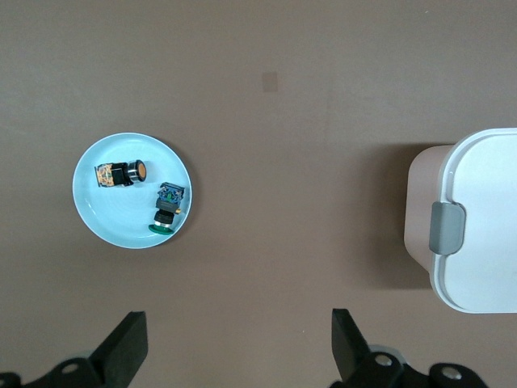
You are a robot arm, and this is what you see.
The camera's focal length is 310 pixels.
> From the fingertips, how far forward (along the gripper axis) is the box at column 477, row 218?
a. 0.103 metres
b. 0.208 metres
b
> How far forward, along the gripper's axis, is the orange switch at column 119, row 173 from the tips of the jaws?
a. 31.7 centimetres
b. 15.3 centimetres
a
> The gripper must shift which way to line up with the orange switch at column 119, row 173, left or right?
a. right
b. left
b
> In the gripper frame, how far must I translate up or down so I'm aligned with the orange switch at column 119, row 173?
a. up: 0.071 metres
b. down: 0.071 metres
a
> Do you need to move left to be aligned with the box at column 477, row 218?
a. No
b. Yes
a
